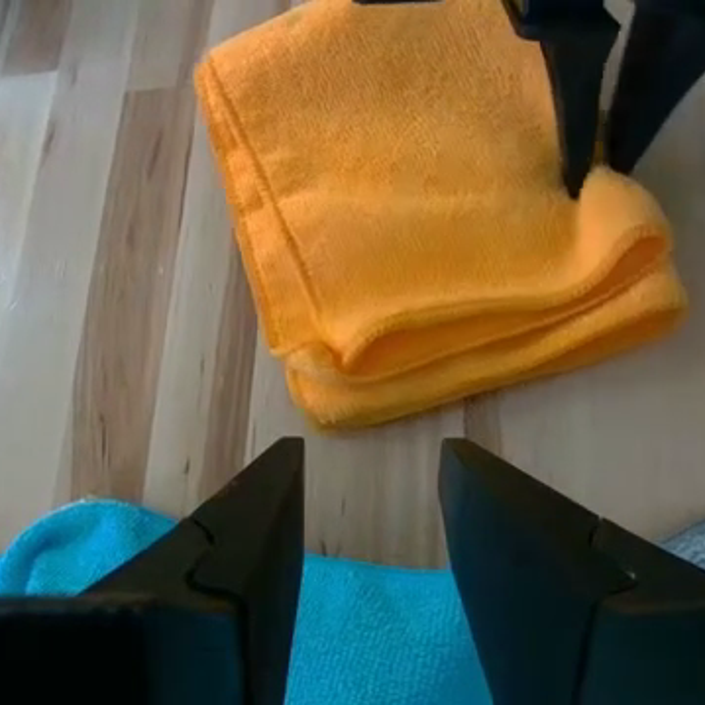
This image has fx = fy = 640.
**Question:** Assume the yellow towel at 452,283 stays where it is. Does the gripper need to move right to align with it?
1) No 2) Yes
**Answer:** 2

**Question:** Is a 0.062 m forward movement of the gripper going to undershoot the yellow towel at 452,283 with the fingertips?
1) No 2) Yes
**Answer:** 2

